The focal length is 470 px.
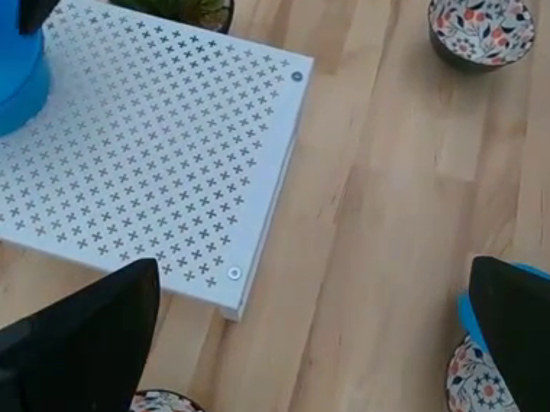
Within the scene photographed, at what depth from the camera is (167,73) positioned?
38.7 centimetres

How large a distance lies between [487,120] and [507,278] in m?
0.51

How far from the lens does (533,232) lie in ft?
1.64

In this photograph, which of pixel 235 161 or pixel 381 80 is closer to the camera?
pixel 235 161

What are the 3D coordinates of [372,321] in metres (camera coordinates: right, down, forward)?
(0.096, 0.114, 0.461)

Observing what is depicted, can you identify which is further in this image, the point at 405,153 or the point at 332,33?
the point at 332,33

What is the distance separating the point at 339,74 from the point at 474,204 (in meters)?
0.21

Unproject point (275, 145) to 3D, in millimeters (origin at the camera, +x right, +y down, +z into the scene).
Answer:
(1, -48, 368)

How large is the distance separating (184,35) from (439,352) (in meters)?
0.38

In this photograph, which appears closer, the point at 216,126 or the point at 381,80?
the point at 216,126

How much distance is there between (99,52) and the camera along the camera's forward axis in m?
0.39

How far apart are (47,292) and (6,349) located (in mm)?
436

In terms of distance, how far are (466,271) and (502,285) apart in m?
0.42

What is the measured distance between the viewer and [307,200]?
0.50 metres

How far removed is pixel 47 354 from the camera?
6.4 cm

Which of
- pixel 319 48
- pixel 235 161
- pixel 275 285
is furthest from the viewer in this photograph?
pixel 319 48

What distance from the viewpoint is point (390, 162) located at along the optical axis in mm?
520

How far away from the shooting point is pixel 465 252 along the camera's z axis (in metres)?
0.49

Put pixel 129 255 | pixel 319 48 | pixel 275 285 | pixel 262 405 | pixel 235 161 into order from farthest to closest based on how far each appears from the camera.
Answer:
pixel 319 48 > pixel 275 285 > pixel 262 405 > pixel 235 161 > pixel 129 255

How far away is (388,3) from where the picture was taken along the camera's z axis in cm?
59.8

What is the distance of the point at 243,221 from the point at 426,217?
24.1cm

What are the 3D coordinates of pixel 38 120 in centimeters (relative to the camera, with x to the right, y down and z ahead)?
(-18.6, -6.7, 36.6)

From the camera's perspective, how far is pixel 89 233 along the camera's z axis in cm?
33.7
